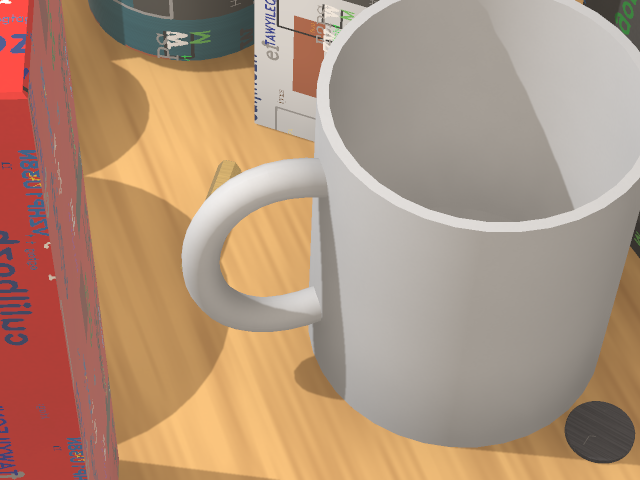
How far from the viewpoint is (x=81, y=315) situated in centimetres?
35.4

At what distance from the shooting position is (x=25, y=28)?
27.4 cm

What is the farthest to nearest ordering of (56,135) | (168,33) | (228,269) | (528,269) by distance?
(168,33) → (228,269) → (528,269) → (56,135)

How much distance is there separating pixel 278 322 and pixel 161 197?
0.256ft

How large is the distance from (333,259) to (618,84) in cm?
8.7

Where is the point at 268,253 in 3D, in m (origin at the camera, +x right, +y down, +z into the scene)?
(-0.015, 0.004, 0.509)

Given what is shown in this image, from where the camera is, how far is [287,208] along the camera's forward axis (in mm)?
520

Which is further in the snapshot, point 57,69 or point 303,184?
point 303,184

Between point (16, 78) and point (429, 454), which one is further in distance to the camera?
point (429, 454)

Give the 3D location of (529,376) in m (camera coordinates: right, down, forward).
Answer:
(0.055, 0.036, 0.446)

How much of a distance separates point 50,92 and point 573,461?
221 millimetres

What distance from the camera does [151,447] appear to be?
466 mm

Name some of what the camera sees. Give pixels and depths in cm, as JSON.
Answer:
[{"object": "mug", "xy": [459, 147], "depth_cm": 49.5}]

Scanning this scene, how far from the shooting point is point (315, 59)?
0.507m

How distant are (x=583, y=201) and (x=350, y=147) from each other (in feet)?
0.227

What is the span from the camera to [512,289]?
412 mm

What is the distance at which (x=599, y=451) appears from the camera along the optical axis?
46.7 centimetres

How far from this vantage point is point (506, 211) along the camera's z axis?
0.513 metres
